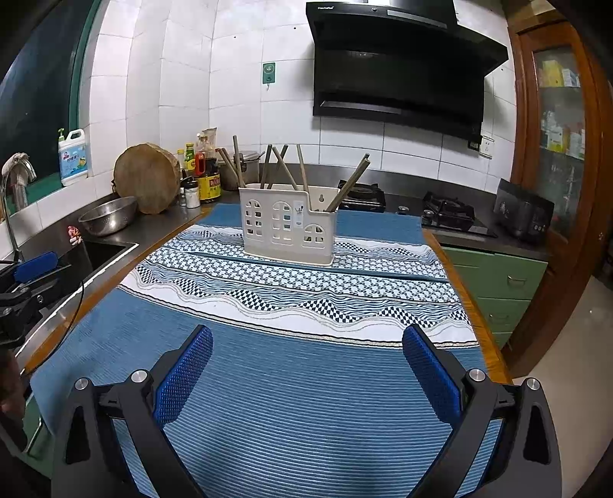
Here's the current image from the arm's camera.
The spot at (137, 142): more than 2000 mm from the lens or not? Yes or no?
No.
How much distance separates the camera from the spot at (268, 276), in millimetres? Answer in a sentence.
It's about 437 mm away.
Checking: how far is the spot at (448, 384) from my camera right now, in millimetres? Answer in a sentence.
The spot at (448, 384) sits about 62 mm away.
Depth to the spot at (423, 124), please. Use millimetres. Answer in a sentence.
The spot at (423, 124) sits about 923 mm away.
is the spot at (164, 231) further away than 400 mm from cam
Yes or no?
Yes.
What's the depth of the spot at (387, 223) in this frame, in millimetres? Tell me briefly.
Depth: 652 mm.
Find the depth of the spot at (120, 349). Use millimetres. Answer in a sentence.
Its depth is about 253 mm.
